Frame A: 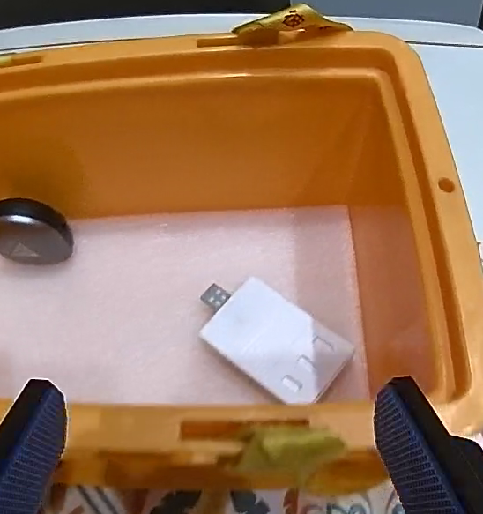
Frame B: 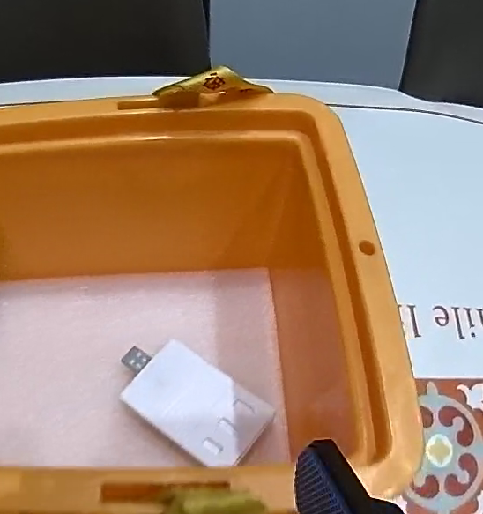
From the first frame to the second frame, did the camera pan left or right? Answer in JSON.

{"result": "right"}

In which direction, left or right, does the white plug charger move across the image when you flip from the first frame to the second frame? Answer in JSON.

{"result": "left"}

